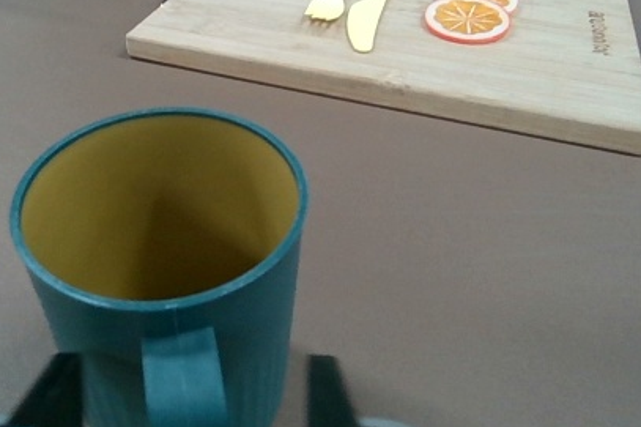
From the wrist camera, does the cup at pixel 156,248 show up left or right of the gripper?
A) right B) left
B)
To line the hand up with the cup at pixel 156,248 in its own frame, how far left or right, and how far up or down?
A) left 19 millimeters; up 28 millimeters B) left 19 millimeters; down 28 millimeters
A)
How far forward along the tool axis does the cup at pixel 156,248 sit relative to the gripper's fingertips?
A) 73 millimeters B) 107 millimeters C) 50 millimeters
A)
